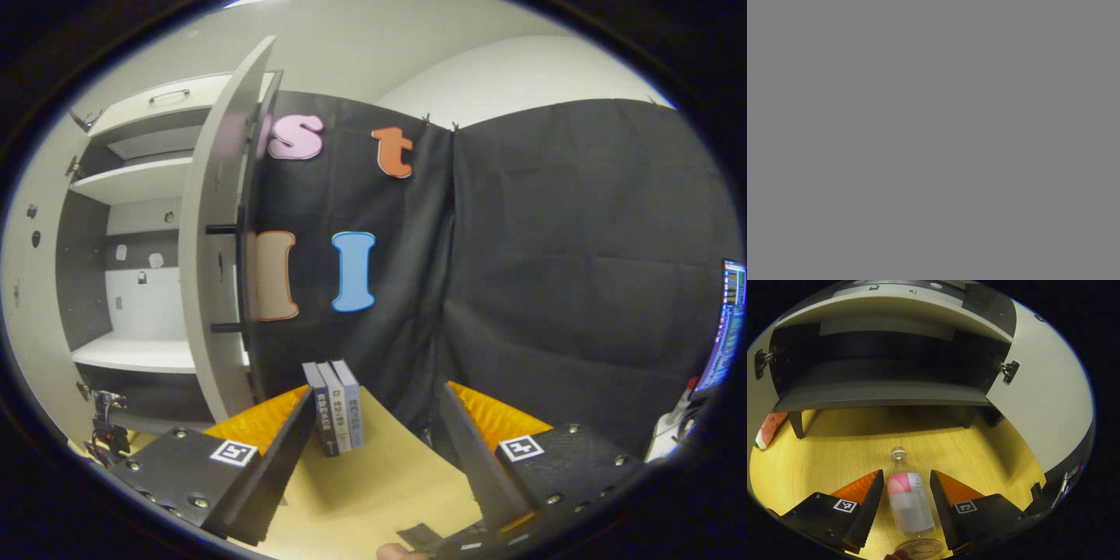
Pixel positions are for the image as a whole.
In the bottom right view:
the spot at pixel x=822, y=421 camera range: 0.211 meters
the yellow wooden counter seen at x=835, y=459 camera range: 0.169 meters
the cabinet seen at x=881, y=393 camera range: 0.170 meters
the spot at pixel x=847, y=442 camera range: 0.207 meters
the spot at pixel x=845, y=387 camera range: 0.156 meters
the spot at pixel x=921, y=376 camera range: 0.263 meters
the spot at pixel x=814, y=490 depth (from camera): 0.104 meters
